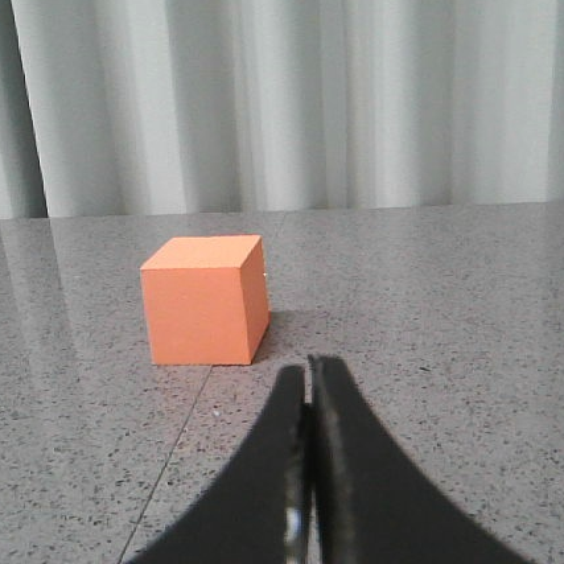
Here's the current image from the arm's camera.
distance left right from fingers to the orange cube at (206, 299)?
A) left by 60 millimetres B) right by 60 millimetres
A
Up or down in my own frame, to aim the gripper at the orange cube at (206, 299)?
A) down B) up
A
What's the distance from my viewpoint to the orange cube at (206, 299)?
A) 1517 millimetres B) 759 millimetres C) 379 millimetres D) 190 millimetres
C
